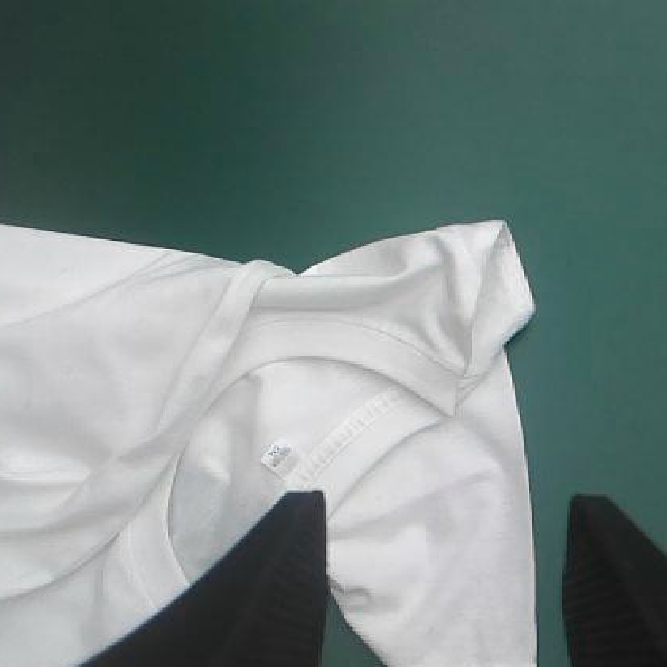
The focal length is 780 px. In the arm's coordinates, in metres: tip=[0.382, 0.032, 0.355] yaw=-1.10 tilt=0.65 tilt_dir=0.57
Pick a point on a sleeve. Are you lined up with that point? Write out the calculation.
Sleeve: at (430, 531)
Where the gripper would land, going straight down: (477, 567)
Offset right in the image: about -0.023 m
Offset up in the image: about 0.016 m
Image right, in the arm's axes = (cos(yaw), sin(yaw)) = (cos(-1.10), sin(-1.10)) = (0.454, -0.891)
Image up, in the arm's axes = (-sin(yaw), cos(yaw)) = (0.891, 0.454)
Move = offset right * image right + offset up * image up = -0.023 * (0.454, -0.891) + 0.016 * (0.891, 0.454) = (0.004, 0.028) m
Target = tip + move = (0.382, 0.032) + (0.004, 0.028) = (0.386, 0.060) m
Distance to move = sqrt(0.004^2 + 0.028^2) = 0.028 m
Lined up (within 0.02 m)? 0.028 >= 0.02, so no
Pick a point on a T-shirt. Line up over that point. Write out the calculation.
T-shirt: at (133, 396)
Where the gripper would land, going straight down: (477, 567)
Offset right in the image: about -0.177 m
Offset up in the image: about 0.082 m
Image right, in the arm's axes = (cos(yaw), sin(yaw)) = (cos(-1.10), sin(-1.10)) = (0.454, -0.891)
Image up, in the arm's axes = (-sin(yaw), cos(yaw)) = (0.891, 0.454)
Move = offset right * image right + offset up * image up = -0.177 * (0.454, -0.891) + 0.082 * (0.891, 0.454) = (-0.007, 0.195) m
Target = tip + move = (0.382, 0.032) + (-0.007, 0.195) = (0.375, 0.227) m
Distance to move = sqrt((-0.007)^2 + 0.195^2) = 0.195 m
Lined up before moving (within 0.02 m)? 0.195 >= 0.02, so no
